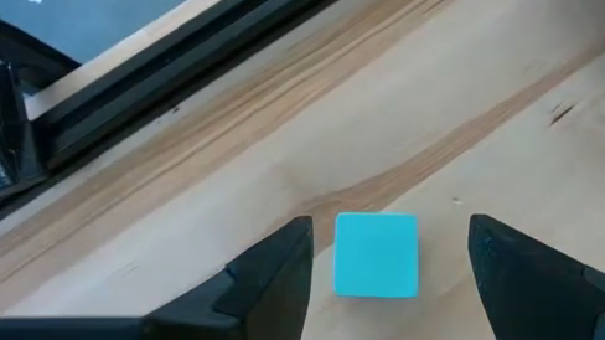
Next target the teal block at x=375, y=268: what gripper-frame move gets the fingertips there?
0.5 cm to the left, 2.7 cm down, 2.5 cm forward.
